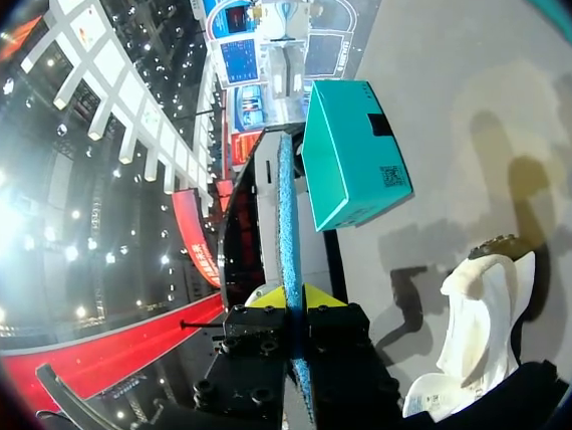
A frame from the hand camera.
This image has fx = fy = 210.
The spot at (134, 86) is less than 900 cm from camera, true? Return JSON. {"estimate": true}
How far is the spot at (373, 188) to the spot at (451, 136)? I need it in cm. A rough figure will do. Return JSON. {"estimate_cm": 17}
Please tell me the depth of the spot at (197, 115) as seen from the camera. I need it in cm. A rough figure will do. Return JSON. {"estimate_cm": 654}
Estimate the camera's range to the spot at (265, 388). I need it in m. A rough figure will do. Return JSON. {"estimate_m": 0.05}
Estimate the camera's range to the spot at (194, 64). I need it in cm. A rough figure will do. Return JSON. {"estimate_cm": 631}
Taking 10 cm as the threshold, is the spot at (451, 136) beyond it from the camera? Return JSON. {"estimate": true}
